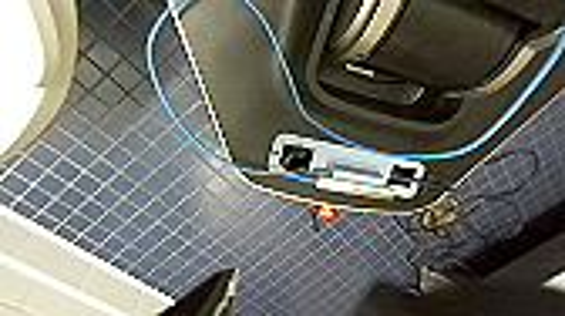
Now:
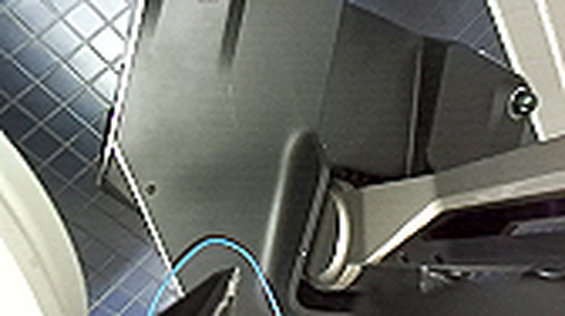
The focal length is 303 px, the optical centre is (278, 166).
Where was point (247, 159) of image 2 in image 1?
out of view
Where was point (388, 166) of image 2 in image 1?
out of view
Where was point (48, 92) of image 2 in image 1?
out of view
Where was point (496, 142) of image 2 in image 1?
out of view
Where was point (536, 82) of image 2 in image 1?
out of view
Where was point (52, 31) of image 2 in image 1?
out of view
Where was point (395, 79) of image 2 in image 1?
out of view
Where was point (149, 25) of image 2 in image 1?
out of view
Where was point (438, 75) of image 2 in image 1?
out of view
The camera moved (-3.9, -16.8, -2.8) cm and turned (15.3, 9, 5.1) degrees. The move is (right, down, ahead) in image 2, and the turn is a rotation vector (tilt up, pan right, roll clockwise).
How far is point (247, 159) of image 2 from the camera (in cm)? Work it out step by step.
In image 1: out of view, so can't triangulate
Depth by eye ≈ 35.9 cm
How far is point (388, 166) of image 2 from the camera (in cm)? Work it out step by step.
In image 1: out of view, so can't triangulate
Depth by eye ≈ 47.8 cm
